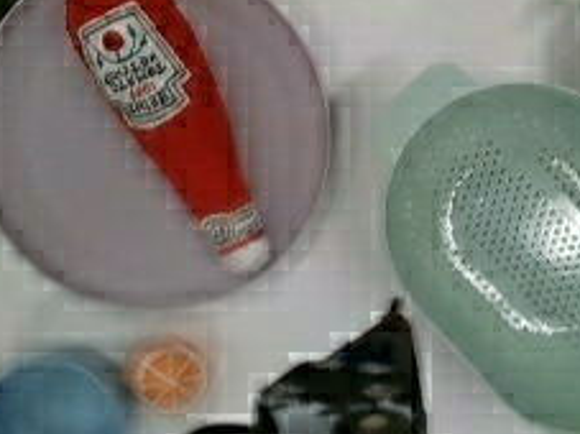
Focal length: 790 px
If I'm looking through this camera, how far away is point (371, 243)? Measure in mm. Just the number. 570
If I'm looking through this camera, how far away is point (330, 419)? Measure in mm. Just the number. 112
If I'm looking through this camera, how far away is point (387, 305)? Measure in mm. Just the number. 570
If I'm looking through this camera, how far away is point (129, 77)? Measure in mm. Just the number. 531
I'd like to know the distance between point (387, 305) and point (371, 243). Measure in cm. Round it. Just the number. 5
